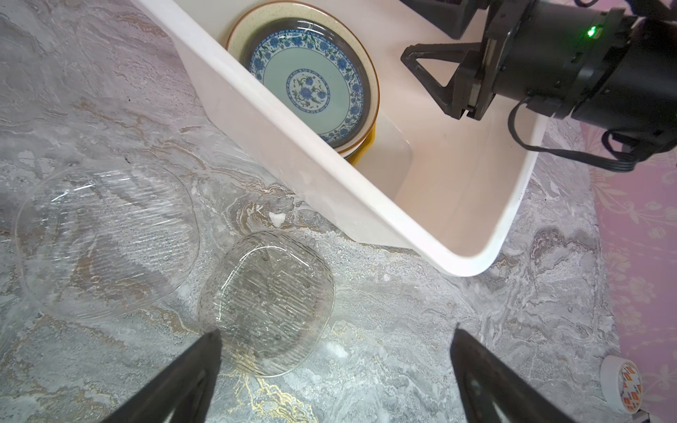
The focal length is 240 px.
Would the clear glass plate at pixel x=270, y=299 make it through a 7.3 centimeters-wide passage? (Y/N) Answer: N
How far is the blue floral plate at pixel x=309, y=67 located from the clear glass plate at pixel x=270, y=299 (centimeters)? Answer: Close to 27.2 centimeters.
